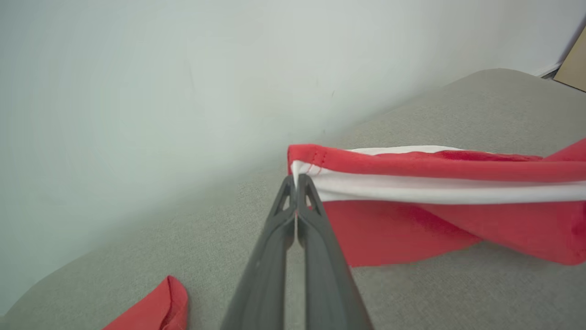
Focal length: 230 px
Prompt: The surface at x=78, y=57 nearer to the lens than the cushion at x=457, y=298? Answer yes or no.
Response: No

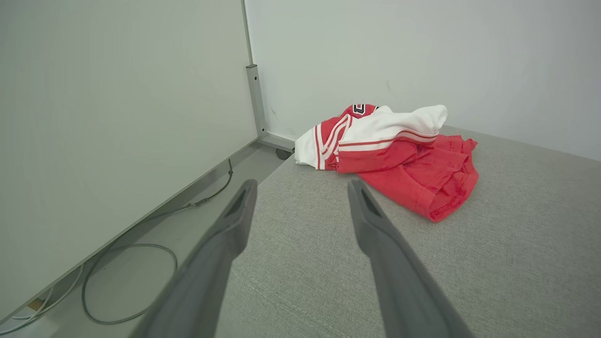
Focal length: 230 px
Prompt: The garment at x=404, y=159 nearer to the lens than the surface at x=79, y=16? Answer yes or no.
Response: Yes

